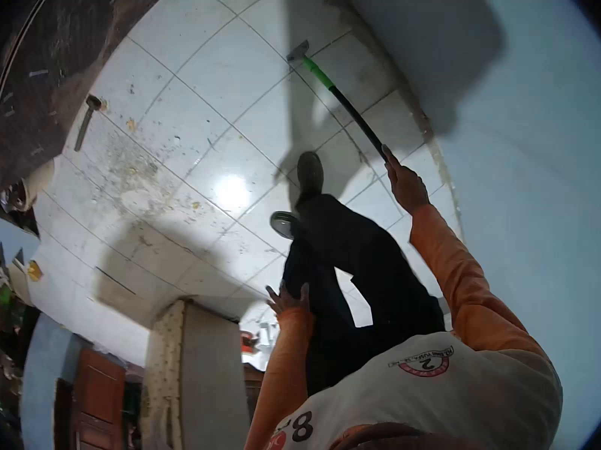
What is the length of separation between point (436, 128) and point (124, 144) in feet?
4.34

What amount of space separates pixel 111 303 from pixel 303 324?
152.6 cm

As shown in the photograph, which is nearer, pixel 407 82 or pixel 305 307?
pixel 305 307

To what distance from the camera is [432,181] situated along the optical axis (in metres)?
1.04

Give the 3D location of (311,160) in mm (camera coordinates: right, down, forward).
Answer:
(43, -250, 878)

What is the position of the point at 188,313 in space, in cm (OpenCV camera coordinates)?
(-64.6, 50.5, 115.5)

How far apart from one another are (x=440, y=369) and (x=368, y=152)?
88.1 centimetres

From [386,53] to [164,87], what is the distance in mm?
840

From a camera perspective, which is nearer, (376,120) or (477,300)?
(477,300)

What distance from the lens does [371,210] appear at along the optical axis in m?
1.04

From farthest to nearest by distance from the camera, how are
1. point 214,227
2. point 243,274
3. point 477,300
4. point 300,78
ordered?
point 243,274 > point 214,227 > point 300,78 > point 477,300

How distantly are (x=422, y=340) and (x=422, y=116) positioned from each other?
93.1 centimetres

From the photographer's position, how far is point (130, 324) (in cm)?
131.9

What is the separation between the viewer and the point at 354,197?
102.9 cm

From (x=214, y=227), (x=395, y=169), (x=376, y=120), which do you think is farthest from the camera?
(x=214, y=227)

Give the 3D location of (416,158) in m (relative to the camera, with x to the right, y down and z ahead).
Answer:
(0.544, -0.318, 0.964)

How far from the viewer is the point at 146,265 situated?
1.03 metres

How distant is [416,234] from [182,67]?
886 mm

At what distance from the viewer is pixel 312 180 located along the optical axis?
89.1 cm

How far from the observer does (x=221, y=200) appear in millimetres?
936

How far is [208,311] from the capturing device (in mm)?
1281

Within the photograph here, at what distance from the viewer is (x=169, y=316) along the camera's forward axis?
114.2cm

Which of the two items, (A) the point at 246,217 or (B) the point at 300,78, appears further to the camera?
(A) the point at 246,217
